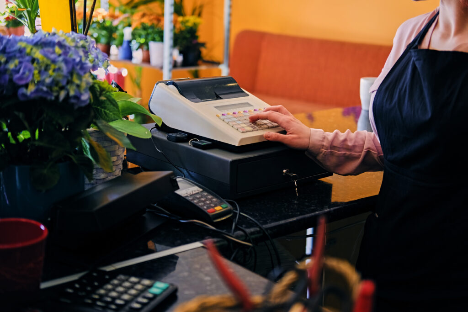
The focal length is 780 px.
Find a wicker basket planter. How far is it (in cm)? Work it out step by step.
Location: (114, 156)
Edges: (102, 182), (106, 135)
Size in the image = √((106 - 102)² + (182 - 135)²) = 47 px
Actual size ≈ 11.3 cm
Depth = focal length × actual size / size in the image = 780 × 11.3 / 47 = 187.5 cm
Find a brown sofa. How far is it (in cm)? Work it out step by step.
Location: (304, 70)
Edges: (231, 65), (378, 74)
Size in the image = √((378 - 231)² + (74 - 65)²) = 147 px
Actual size ≈ 92.3 cm
Depth = focal length × actual size / size in the image = 780 × 92.3 / 147 = 489.8 cm
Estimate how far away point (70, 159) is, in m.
1.67
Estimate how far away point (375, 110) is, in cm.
198.0
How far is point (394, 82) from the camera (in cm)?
196.6
